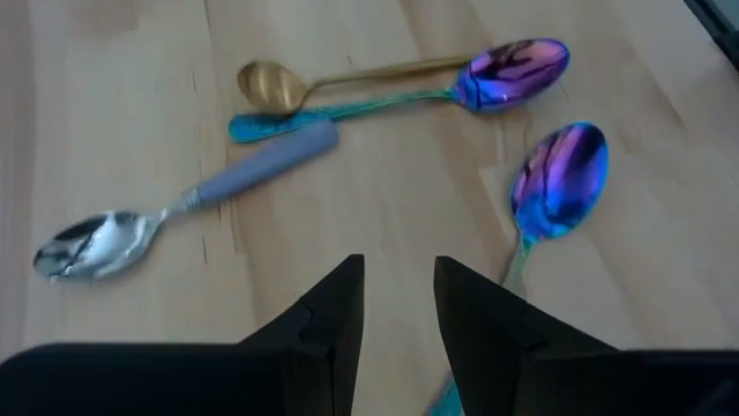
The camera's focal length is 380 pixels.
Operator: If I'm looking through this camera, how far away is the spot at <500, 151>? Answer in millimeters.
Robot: Depth: 224 millimeters.
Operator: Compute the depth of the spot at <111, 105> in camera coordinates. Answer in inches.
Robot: It's about 9.1 inches away.
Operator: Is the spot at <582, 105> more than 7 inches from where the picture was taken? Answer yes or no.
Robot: yes
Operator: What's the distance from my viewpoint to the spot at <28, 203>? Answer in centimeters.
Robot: Maybe 20.8 centimeters.
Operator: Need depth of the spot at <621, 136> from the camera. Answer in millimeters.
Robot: Looks like 229 millimeters.
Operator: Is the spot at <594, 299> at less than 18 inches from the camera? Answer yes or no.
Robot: yes
